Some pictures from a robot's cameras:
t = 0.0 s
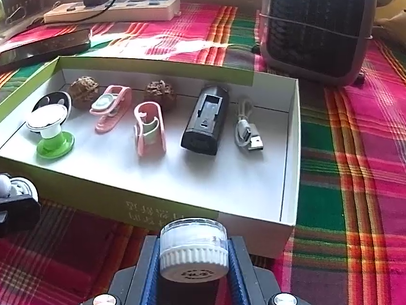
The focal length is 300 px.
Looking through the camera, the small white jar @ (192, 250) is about 102 millimetres away.
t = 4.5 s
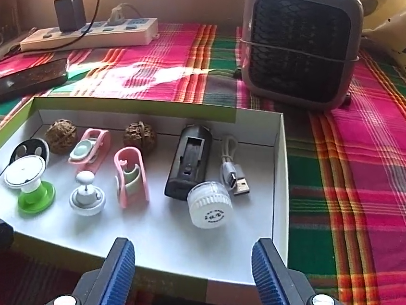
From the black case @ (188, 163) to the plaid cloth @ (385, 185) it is 171 millimetres.
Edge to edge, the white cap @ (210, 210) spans 26 millimetres.
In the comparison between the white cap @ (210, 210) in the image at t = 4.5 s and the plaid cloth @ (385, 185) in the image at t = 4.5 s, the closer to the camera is the white cap.
